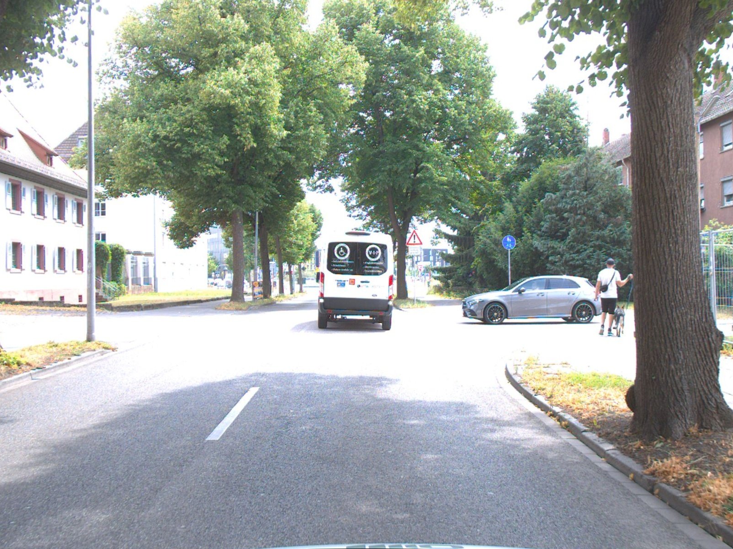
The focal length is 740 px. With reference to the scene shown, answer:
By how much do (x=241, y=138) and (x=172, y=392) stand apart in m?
21.8

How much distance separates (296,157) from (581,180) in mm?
14100

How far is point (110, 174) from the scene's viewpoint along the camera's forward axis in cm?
3605

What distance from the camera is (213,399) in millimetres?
8876

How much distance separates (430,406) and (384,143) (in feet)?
120

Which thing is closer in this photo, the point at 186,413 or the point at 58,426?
the point at 58,426

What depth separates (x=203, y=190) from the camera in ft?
112

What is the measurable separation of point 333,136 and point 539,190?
1091 centimetres

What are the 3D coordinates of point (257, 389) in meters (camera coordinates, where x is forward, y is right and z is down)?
(9.52, -1.41, 1.41)

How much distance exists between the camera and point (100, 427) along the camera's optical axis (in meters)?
7.32

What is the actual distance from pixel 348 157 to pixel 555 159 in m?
12.9

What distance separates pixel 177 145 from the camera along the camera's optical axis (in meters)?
30.6

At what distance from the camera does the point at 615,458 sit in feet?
20.2

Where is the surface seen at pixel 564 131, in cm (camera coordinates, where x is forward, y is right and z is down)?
(4452, 1191, -826)

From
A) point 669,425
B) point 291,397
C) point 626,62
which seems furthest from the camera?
point 291,397

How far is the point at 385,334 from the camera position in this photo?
715 inches

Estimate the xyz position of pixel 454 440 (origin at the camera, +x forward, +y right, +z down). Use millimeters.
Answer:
(6773, 802, 1452)

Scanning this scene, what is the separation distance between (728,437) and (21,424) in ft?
21.8

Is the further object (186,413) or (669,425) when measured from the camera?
(186,413)

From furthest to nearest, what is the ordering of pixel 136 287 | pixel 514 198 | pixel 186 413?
pixel 136 287 → pixel 514 198 → pixel 186 413

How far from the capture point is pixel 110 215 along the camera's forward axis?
68.4 m

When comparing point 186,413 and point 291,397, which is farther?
point 291,397

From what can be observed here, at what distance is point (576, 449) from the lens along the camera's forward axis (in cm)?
651
